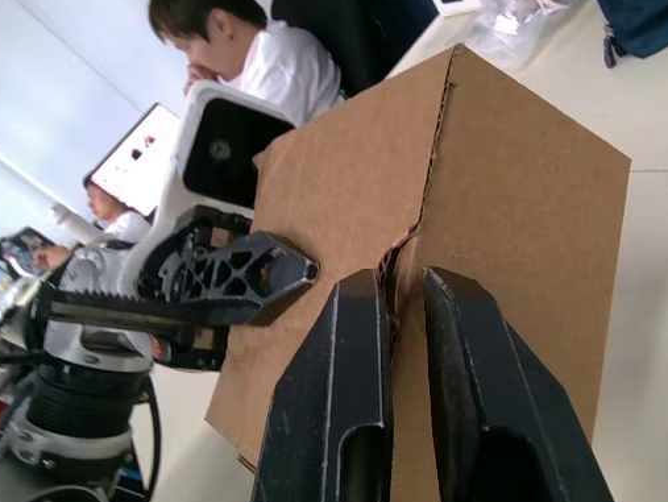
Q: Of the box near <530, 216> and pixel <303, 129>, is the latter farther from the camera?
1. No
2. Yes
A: 2
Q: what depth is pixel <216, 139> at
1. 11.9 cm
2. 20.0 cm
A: 2
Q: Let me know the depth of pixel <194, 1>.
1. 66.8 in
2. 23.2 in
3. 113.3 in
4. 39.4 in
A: 4
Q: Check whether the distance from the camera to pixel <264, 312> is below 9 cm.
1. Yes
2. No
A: 2
